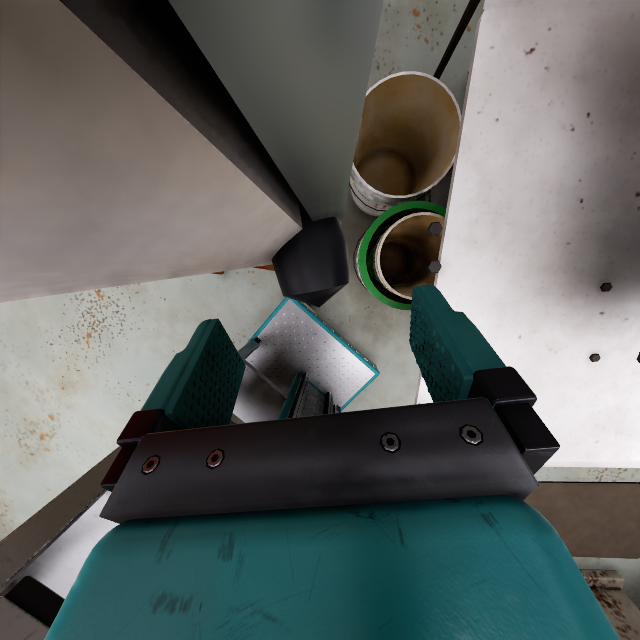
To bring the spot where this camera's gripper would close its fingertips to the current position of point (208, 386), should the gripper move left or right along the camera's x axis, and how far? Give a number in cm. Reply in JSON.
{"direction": "left", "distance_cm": 4.7}

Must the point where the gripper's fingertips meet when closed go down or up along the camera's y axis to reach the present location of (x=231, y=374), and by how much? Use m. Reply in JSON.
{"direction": "down", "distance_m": 0.023}

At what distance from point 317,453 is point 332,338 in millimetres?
1062

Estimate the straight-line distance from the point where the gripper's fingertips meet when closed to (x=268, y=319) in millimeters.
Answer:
1022

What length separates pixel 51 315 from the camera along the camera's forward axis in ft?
4.47

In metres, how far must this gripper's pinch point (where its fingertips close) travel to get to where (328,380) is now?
1.07

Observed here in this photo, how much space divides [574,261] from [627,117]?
20.4 centimetres

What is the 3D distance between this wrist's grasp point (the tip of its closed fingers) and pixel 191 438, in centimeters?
7.7

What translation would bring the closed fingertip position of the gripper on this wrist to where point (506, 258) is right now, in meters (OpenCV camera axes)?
(0.306, -0.107, 0.274)

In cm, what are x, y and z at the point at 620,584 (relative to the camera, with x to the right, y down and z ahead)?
(165.5, 145.7, 136.4)

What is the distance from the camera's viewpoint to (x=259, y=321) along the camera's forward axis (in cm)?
127.6

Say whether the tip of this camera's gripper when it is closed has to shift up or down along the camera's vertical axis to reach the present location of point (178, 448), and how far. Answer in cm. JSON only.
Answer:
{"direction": "down", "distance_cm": 2.8}

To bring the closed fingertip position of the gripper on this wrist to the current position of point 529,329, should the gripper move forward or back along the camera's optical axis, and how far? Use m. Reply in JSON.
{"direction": "forward", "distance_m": 0.294}

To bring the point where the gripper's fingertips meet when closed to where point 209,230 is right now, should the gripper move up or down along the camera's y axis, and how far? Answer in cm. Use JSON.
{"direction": "up", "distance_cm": 2.2}

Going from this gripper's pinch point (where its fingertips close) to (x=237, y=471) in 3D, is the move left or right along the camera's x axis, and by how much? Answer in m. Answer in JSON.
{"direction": "left", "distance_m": 0.019}

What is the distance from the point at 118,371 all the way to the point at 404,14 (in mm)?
2140

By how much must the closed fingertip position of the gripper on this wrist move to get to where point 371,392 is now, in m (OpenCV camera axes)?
(0.272, 0.376, 1.175)

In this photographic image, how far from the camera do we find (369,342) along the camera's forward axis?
1.25 metres

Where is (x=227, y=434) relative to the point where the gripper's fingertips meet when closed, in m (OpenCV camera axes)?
(-0.024, 0.025, -0.065)

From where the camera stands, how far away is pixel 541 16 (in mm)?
341
